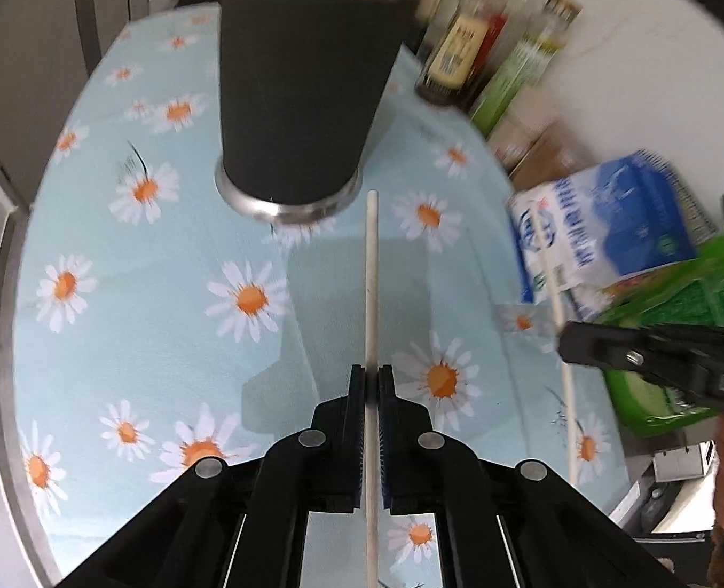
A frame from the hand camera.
Comparing the surface at (165, 155) and the surface at (390, 487), the more distant object is the surface at (165, 155).
The surface at (526, 217) lies at a distance from the surface at (132, 435) of about 342 millimetres.
The distance from the camera to the surface at (552, 479) is 59 millimetres.
The distance between the lens and the surface at (407, 170) is 284 millimetres.
